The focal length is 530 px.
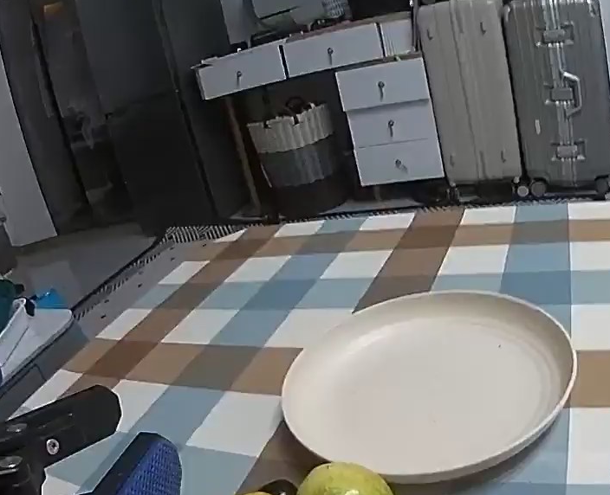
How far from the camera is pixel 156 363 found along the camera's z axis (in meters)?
0.52

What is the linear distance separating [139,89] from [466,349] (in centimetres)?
246.8

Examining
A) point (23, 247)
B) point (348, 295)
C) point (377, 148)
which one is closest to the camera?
point (348, 295)

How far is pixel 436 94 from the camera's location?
1.97 meters

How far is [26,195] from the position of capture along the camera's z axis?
326.9 cm

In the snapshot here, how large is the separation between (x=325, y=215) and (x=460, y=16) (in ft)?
3.46

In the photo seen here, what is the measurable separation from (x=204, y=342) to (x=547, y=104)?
1.71m

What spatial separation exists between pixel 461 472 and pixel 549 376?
0.12m

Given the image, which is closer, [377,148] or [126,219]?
[377,148]

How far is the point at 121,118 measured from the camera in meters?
2.62

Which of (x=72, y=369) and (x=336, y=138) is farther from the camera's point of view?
(x=336, y=138)

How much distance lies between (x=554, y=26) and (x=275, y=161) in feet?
4.30

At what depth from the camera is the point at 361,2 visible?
6.583 feet

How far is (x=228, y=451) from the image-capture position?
1.198ft

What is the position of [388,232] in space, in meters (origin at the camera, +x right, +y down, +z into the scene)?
(0.107, -0.020, 0.680)

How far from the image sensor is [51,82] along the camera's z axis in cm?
284.3

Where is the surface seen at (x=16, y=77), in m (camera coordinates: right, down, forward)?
(-1.881, -1.098, 2.923)

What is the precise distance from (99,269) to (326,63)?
147.0 cm

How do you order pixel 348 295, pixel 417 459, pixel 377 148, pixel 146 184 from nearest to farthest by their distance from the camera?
pixel 417 459 → pixel 348 295 → pixel 377 148 → pixel 146 184

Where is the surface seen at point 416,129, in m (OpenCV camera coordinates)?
(0.435, -0.478, 2.067)

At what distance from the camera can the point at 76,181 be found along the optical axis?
308.7 centimetres

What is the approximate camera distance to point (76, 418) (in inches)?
5.26

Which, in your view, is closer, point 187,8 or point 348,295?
point 348,295
